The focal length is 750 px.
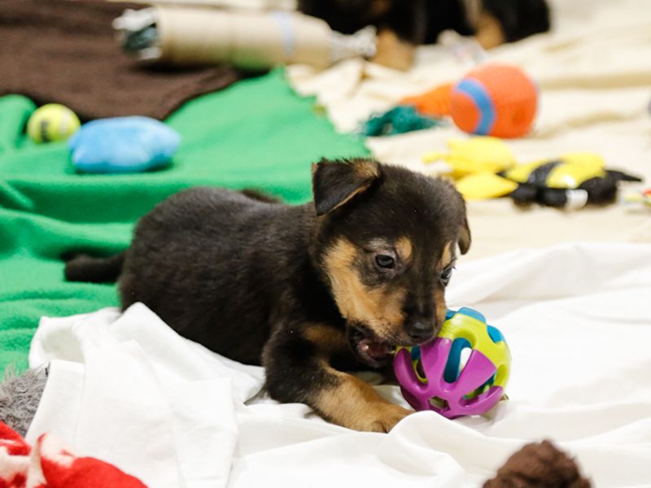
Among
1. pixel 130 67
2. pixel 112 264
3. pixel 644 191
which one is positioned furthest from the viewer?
pixel 130 67

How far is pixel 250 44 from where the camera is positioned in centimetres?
492

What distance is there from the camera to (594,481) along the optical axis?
4.93 ft

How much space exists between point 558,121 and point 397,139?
976 mm

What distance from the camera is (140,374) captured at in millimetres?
1653

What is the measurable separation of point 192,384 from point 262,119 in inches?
101

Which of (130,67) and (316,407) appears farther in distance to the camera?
(130,67)

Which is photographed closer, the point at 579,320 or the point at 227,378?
the point at 227,378

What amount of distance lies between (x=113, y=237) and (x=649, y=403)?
1.86 metres

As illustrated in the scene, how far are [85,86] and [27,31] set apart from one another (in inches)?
42.5

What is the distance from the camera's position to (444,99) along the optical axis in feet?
14.3

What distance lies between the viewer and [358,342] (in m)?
1.95

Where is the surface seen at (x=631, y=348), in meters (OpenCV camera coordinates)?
(0.83, 0.28, 2.04)

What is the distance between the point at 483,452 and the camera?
158 centimetres

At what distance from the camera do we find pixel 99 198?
9.56ft

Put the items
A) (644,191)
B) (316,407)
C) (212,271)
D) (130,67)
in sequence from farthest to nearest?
(130,67)
(644,191)
(212,271)
(316,407)

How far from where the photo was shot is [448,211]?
1894 millimetres

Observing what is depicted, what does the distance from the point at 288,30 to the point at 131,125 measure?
7.15 ft

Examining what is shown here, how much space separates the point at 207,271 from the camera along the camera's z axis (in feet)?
6.97

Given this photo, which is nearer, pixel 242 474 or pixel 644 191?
pixel 242 474

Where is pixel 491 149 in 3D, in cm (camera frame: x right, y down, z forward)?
(74, -42, 334)

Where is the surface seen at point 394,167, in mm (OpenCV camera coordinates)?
(183, -205, 1997)

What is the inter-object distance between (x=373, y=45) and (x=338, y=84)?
874 mm
